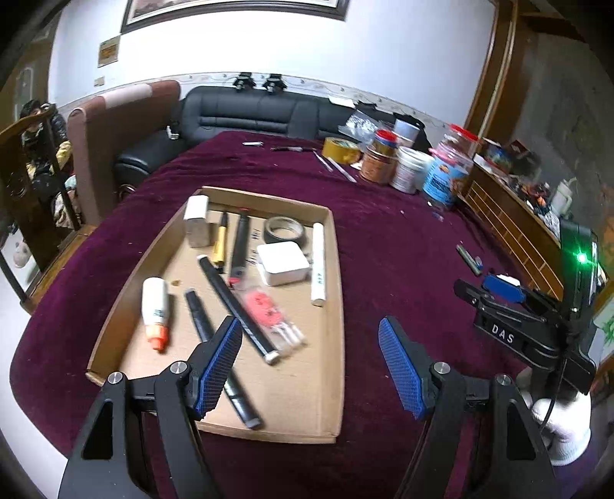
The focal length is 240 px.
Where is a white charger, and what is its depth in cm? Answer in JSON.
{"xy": [283, 263], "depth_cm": 25.5}
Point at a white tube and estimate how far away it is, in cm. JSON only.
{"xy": [317, 265], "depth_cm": 28.1}
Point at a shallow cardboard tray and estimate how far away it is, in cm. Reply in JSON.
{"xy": [330, 384], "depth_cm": 17.5}
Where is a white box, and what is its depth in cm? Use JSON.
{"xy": [198, 225], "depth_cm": 25.6}
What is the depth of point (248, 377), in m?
0.180
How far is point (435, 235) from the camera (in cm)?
43.3
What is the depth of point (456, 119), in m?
1.341
